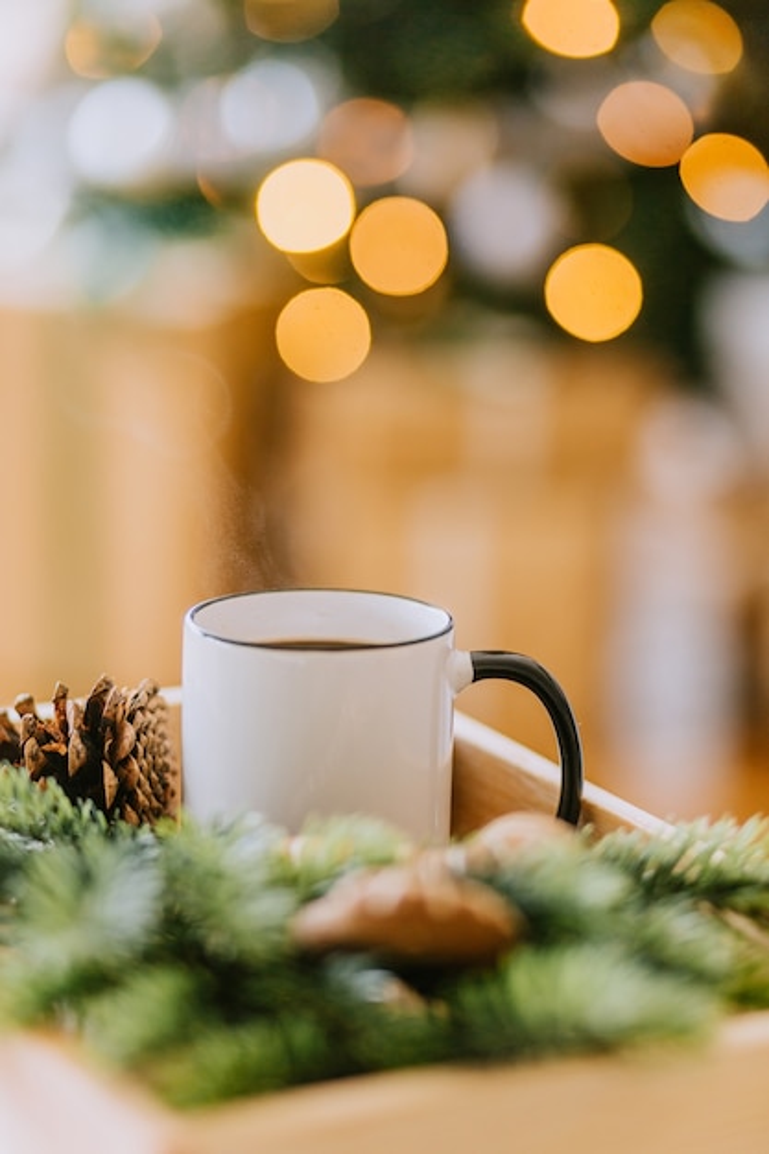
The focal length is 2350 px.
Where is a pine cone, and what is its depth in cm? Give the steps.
Location: (104, 749)
Edge pixels: (0, 719), (177, 778)
Size in pixels = sqrt((177 - 0)^2 + (778 - 719)^2) = 187 px
Real size: about 5.6 cm
Depth = focal length * real size / size in pixels = 2350 * 5.6 / 187 = 70.4 cm
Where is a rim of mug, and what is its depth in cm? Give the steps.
Location: (319, 592)
Edge pixels: (185, 616), (452, 620)
Size in pixels = sqrt((452 - 185)^2 + (620 - 616)^2) = 267 px
Real size: about 8.2 cm
Depth = focal length * real size / size in pixels = 2350 * 8.2 / 267 = 72.2 cm
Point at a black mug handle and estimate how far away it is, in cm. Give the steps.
Location: (556, 712)
Edge pixels: (500, 651), (578, 821)
Size in pixels = sqrt((578 - 500)^2 + (821 - 651)^2) = 187 px
Real size: about 5.7 cm
Depth = focal length * real size / size in pixels = 2350 * 5.7 / 187 = 71.6 cm
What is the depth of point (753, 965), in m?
0.585
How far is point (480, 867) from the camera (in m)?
0.592
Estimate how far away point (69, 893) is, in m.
0.578
